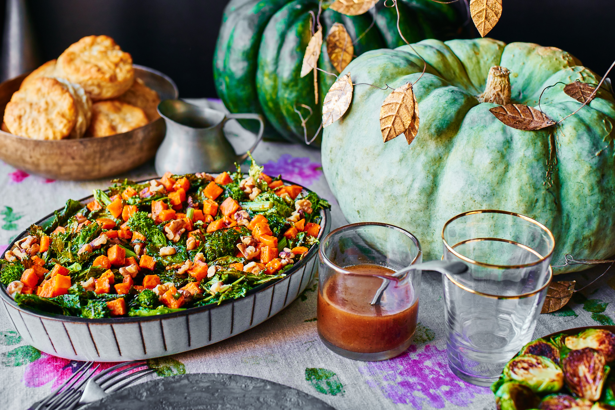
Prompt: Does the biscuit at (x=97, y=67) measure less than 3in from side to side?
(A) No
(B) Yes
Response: (B)

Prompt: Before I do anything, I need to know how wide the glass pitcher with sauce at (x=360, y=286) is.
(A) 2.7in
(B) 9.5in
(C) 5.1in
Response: (A)

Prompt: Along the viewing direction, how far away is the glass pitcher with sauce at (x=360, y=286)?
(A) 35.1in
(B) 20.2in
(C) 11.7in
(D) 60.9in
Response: (B)

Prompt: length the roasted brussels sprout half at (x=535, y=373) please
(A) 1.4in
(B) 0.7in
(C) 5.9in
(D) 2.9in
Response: (A)

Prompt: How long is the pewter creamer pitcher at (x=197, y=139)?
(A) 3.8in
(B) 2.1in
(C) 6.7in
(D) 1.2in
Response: (A)

